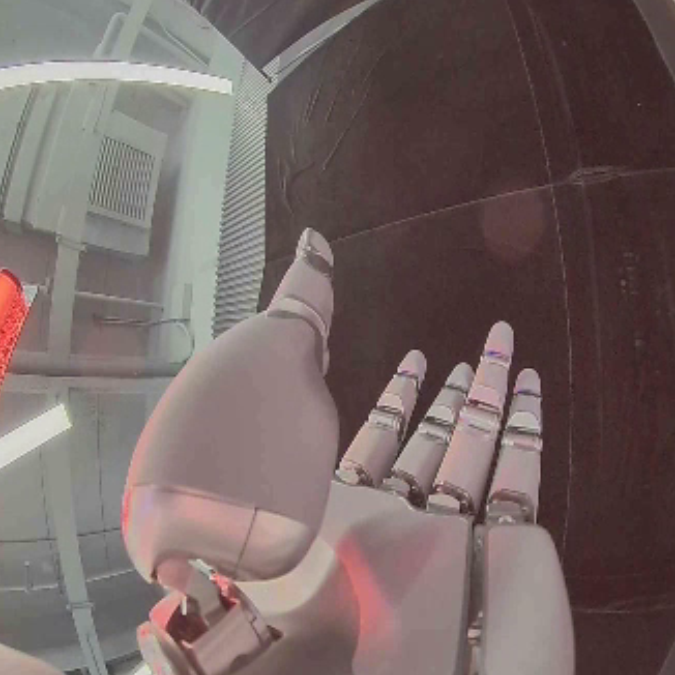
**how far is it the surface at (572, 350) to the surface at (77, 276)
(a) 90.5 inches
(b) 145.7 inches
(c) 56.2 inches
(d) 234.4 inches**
a

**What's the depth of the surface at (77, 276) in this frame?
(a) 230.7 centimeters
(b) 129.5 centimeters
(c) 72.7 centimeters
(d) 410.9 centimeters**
b

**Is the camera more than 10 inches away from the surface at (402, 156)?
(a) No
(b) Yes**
b

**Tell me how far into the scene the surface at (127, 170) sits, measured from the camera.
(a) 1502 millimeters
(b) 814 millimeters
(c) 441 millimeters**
a

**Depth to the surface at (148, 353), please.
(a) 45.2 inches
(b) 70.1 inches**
b

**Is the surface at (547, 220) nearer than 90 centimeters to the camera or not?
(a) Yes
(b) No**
a

